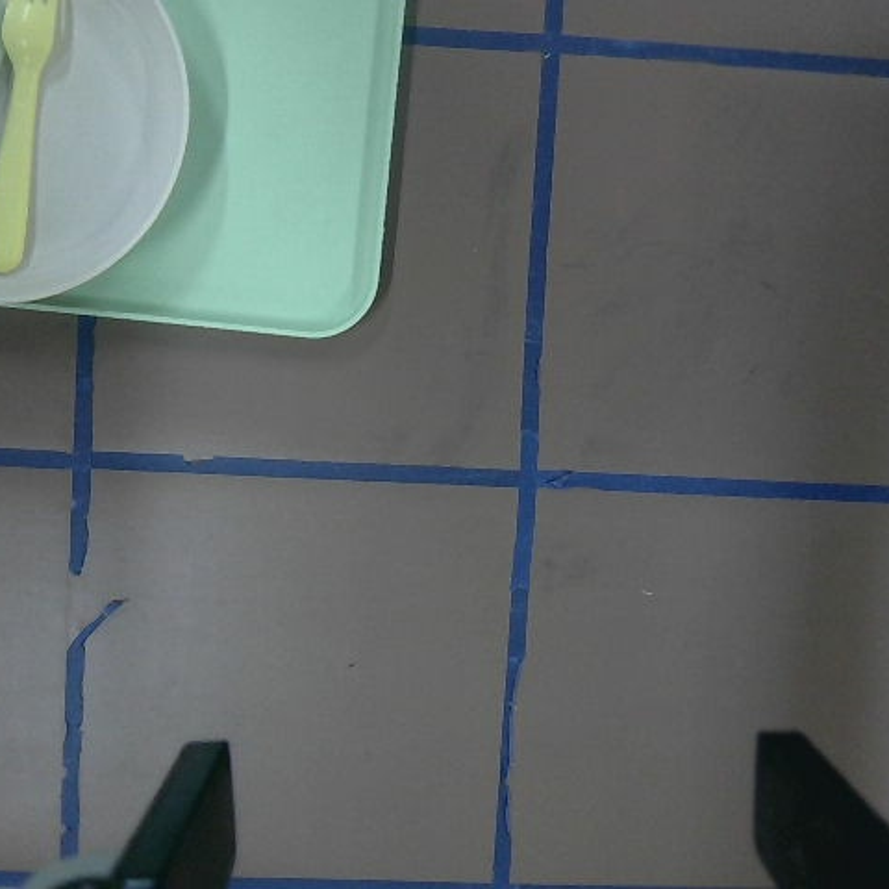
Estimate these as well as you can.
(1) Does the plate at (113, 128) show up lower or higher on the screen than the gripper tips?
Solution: In the photo, the plate at (113, 128) appears higher than the gripper tips.
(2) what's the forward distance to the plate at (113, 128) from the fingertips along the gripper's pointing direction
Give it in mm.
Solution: Close to 317 mm.
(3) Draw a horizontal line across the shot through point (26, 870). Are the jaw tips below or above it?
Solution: The jaw tips appear above point (26, 870) in the shot.
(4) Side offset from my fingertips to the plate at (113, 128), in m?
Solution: 0.180 m left, roughly.
